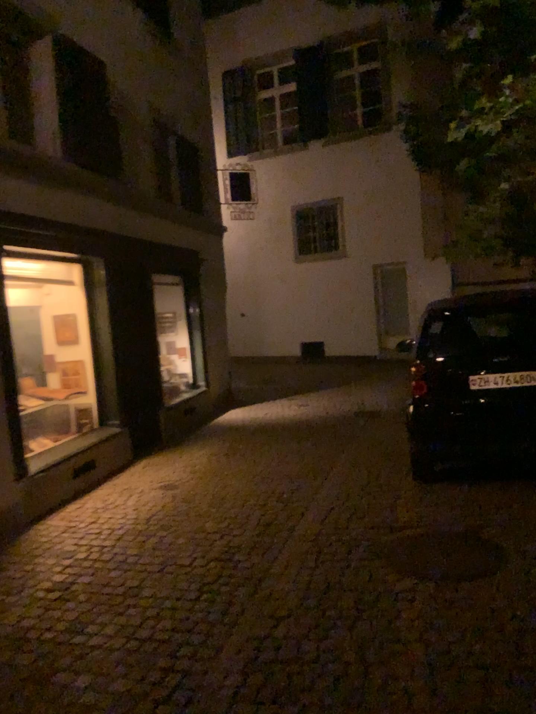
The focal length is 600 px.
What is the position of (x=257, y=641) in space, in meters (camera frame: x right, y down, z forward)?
(-0.05, 1.41, 2.89)

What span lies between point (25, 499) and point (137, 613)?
191cm

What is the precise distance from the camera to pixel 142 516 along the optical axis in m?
4.64

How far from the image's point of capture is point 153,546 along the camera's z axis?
13.3ft

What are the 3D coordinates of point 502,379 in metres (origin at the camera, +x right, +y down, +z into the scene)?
(1.84, 0.24, 4.67)

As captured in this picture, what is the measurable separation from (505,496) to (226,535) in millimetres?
2033

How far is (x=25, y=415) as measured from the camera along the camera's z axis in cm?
485

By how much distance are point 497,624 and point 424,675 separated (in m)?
0.51

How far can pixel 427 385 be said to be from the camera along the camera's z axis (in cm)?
490

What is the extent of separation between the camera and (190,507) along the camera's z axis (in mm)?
4773

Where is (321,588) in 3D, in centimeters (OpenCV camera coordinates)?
(30, 134, 335)

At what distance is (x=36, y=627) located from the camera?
3.12 meters

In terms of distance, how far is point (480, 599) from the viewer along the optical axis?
9.93 feet

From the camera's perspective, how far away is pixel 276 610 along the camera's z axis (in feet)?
10.3

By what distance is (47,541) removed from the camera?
4.25 m
